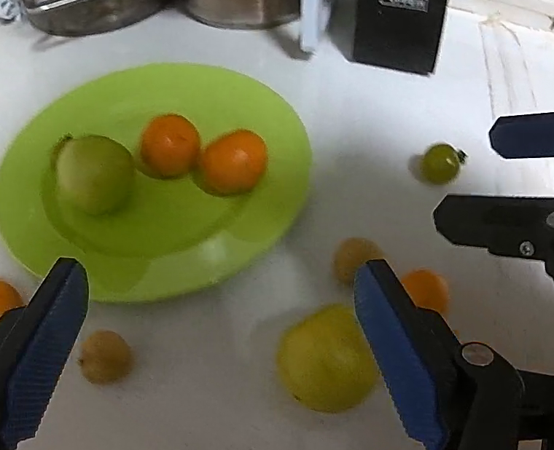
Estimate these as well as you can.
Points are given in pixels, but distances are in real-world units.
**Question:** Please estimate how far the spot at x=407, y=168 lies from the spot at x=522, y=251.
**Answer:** about 200 mm

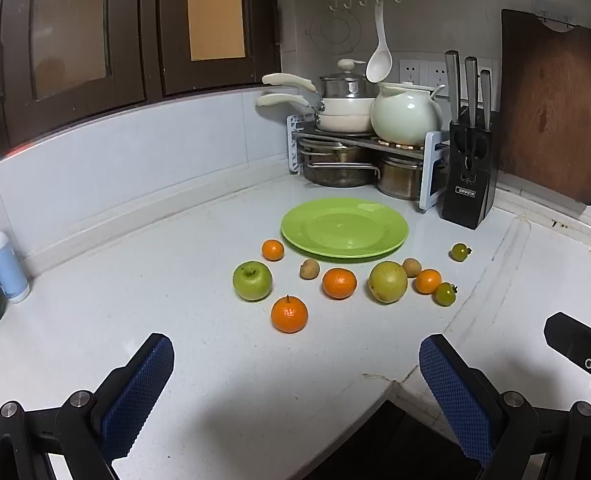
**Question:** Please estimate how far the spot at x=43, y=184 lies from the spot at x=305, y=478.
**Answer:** about 634 mm

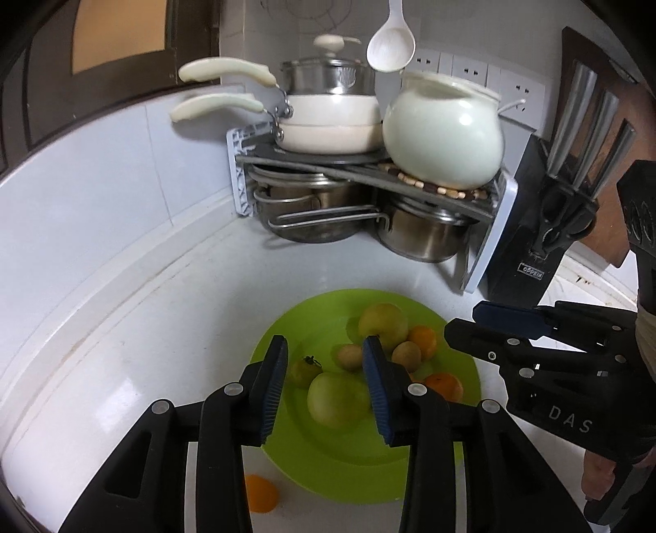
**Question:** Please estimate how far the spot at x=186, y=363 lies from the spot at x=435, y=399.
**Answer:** about 246 mm

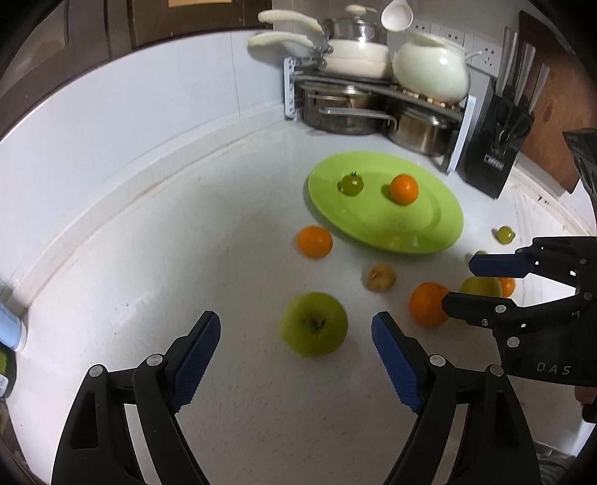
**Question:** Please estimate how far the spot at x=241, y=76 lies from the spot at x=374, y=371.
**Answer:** about 529 mm

